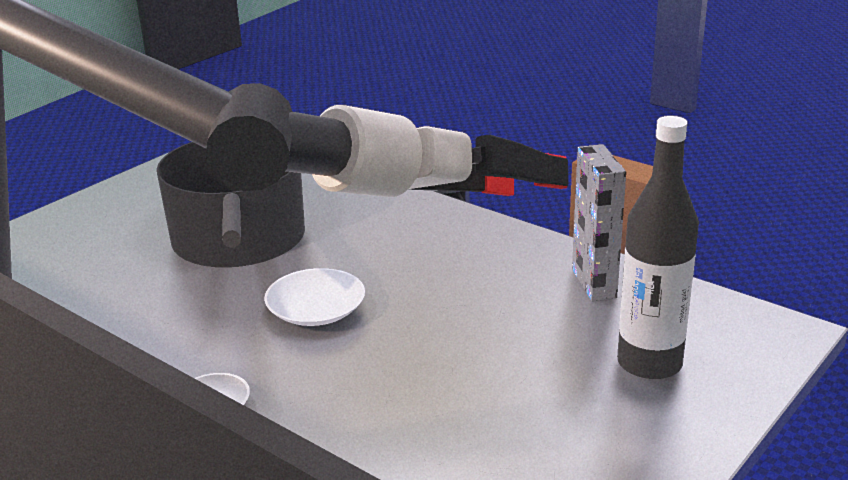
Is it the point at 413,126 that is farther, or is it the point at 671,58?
the point at 671,58

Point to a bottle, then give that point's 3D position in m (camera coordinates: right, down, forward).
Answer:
(659, 263), at (0.252, 0.025, 1.124)

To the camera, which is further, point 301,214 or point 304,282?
point 301,214

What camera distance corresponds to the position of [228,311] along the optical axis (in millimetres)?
1348

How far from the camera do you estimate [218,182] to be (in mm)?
1586

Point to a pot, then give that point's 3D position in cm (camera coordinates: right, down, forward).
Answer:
(202, 213), at (-29.7, -3.6, 140.6)

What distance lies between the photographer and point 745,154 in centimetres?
359.9

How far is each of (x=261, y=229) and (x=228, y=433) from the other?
0.850 meters

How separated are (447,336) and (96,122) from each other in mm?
3071

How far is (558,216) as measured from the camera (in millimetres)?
3244

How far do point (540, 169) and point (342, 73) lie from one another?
3.657 metres

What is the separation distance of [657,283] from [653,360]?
10.2 centimetres

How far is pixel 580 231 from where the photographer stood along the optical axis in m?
1.356

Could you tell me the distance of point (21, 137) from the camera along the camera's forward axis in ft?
12.826

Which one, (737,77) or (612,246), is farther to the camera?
(737,77)

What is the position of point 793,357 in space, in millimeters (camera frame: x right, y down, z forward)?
(432, 137, 1227)

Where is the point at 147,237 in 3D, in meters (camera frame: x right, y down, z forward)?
(-0.403, -0.004, 1.528)

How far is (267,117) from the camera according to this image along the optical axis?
65.4cm

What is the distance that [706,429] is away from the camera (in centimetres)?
111.8
